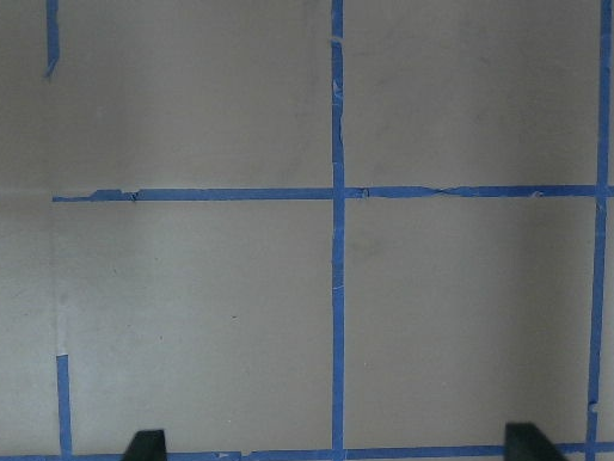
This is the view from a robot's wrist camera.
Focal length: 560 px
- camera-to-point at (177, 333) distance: 19.5 inches.
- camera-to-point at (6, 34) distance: 18.5 inches.
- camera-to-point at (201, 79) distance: 19.0 inches.
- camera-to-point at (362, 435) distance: 20.2 inches.
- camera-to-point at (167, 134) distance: 19.0 inches.
